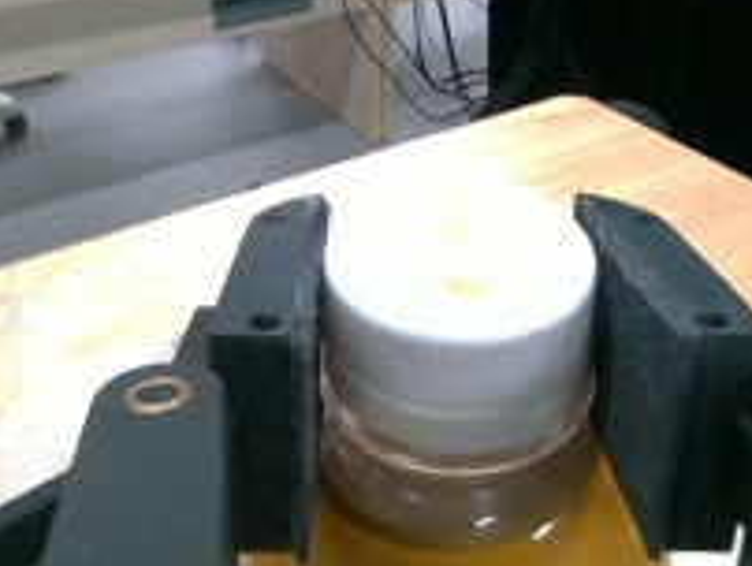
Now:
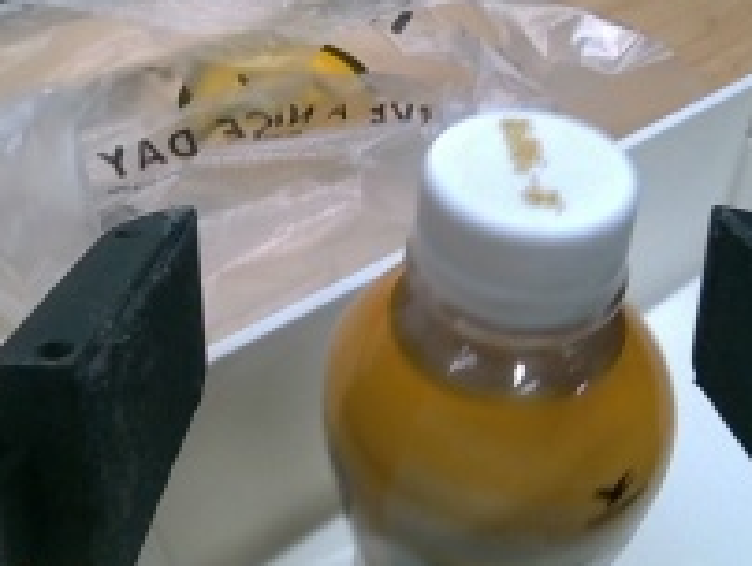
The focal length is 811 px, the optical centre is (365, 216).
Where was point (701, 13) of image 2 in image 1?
out of view
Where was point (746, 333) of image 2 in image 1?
on the gripper
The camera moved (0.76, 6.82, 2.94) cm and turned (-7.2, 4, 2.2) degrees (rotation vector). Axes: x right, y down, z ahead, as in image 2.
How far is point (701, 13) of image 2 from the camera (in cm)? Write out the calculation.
In image 1: out of view, so can't triangulate
Depth by eye ≈ 51.8 cm
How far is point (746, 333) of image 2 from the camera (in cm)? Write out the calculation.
In image 1: it moves with the camera, so can't triangulate
Depth by eye ≈ 9.2 cm
